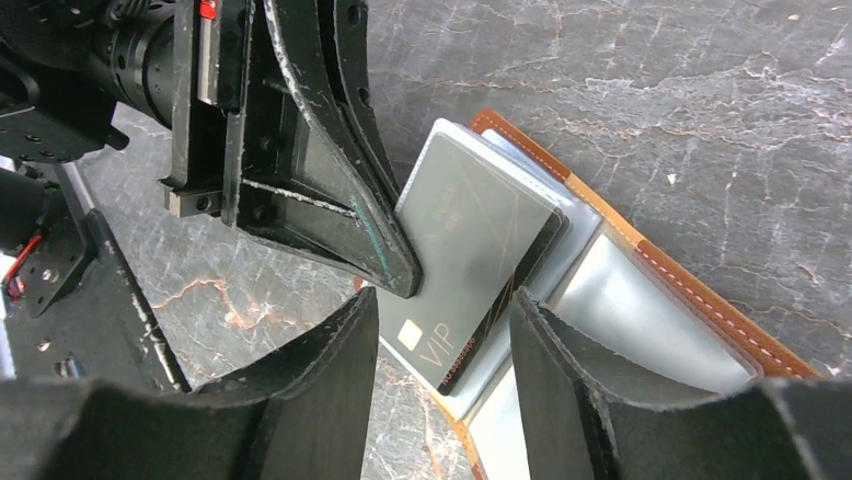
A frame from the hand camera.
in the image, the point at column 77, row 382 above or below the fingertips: Below.
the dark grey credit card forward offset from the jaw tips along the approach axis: 0.024 metres.
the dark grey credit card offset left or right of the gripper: Right 0.013 metres.
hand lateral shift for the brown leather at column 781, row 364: Right 0.103 metres.
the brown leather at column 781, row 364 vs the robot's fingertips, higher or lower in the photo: Lower.
